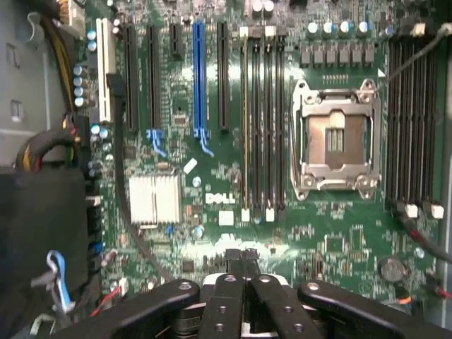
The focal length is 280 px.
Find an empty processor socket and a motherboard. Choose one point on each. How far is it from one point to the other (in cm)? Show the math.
Empty processor socket: pixel (333, 137), depth: about 23.8 cm
Motherboard: pixel (212, 233), depth: about 25.4 cm
Offset across the image: about 13.5 cm
Depth offset = 25.4 - 23.8 = 1.6 cm
Straight-line distance = sqrt(offset across the image^2 + depth offset^2) = sqrt(13.5^2 + 1.6^2) = 13.6 cm
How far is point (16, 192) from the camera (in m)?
0.165
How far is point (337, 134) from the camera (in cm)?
23.8
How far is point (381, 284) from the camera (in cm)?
24.8
